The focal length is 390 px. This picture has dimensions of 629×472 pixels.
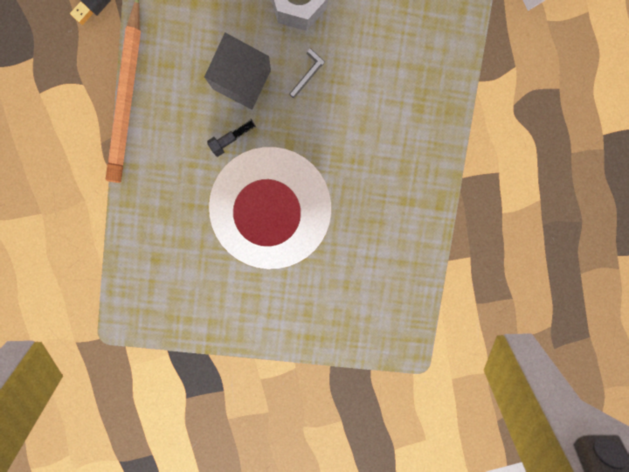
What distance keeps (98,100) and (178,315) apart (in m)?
0.176

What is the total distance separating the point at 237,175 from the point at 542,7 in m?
0.288

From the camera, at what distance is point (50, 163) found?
0.972 feet

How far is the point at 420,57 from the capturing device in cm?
30.7

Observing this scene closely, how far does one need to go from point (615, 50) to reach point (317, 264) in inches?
11.73

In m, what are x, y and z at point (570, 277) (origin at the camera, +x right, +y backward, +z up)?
(0.221, -0.337, -0.036)

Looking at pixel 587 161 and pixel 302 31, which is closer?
pixel 302 31

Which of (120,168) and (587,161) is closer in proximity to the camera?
(120,168)

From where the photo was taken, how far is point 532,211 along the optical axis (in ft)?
1.077

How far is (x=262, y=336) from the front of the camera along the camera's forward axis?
1.060ft

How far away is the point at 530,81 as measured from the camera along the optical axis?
31.6 centimetres

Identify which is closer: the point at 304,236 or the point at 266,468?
the point at 304,236

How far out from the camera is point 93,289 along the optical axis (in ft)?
1.015

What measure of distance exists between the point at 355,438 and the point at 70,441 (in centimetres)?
23.8

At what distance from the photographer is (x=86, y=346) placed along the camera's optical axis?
1.030 feet

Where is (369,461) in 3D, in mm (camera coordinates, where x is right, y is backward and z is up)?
(49, -343, -197)

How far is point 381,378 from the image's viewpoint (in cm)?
33.5
